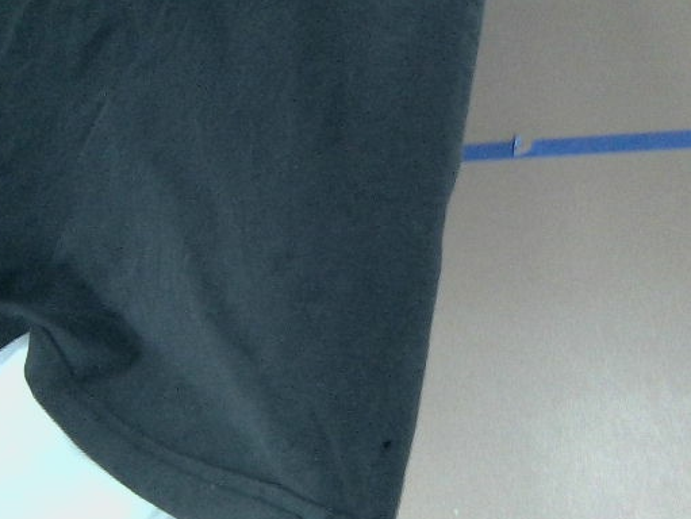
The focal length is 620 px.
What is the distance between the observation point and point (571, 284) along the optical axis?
35.0 centimetres

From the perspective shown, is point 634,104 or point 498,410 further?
point 498,410

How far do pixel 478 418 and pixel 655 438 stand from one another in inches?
3.72

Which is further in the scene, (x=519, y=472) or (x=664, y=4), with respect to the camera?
(x=519, y=472)

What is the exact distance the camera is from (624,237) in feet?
1.13

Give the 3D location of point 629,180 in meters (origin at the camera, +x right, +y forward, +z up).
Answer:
(0.153, 0.340, 0.043)

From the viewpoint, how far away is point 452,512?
0.37m

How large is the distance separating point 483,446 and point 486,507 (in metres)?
0.04

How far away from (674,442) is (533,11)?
247 mm

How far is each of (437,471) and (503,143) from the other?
0.633ft

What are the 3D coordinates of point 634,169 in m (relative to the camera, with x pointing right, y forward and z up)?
(0.155, 0.339, 0.048)

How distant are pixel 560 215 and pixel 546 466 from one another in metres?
0.14

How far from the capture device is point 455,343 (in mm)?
362

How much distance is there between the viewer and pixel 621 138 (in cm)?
33.8

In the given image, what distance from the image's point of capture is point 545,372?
13.95 inches

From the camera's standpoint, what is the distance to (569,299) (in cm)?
35.0

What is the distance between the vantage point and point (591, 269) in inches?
13.68

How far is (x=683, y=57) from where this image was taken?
0.33 metres

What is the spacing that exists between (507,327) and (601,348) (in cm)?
5.1

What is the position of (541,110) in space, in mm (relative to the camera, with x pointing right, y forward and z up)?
(107, 345, 82)
